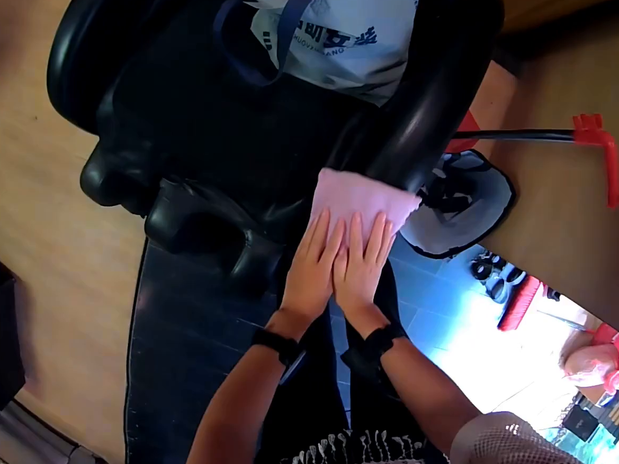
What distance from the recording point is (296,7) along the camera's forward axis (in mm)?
293

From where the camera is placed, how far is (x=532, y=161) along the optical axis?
0.901m

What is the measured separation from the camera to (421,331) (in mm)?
1236

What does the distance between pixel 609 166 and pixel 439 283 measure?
2.985ft

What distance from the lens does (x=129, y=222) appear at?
3.601ft

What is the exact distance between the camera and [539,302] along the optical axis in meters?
1.225

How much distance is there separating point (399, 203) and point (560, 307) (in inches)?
57.21

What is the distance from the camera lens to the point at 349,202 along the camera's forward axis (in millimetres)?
448

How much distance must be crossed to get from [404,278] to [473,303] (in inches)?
15.32

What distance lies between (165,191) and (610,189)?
848 mm

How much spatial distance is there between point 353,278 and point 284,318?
0.382 ft

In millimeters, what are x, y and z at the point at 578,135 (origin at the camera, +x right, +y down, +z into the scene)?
(405, -150, 352)

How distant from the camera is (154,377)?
1.272 metres

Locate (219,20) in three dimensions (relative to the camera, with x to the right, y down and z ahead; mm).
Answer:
(-121, -268, 341)

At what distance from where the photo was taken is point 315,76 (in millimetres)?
458

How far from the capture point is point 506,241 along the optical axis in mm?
819

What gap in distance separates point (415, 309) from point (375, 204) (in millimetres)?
870

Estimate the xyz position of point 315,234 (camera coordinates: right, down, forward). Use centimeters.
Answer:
(0.9, 0.4, 47.6)
